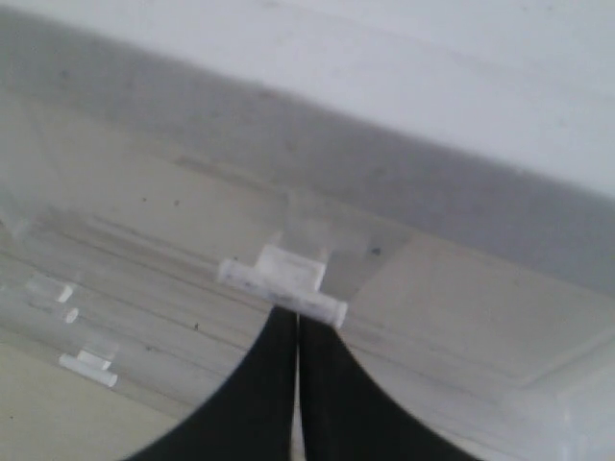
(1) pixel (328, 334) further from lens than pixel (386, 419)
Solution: yes
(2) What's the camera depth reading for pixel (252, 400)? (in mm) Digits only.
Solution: 75
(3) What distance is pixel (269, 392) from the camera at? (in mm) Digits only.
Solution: 77
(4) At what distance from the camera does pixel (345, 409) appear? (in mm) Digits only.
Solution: 72
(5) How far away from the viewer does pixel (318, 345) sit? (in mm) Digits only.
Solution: 94
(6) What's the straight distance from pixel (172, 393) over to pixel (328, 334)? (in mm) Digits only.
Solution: 199
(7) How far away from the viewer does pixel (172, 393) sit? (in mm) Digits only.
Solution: 265
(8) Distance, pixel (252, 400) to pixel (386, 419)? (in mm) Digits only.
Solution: 21
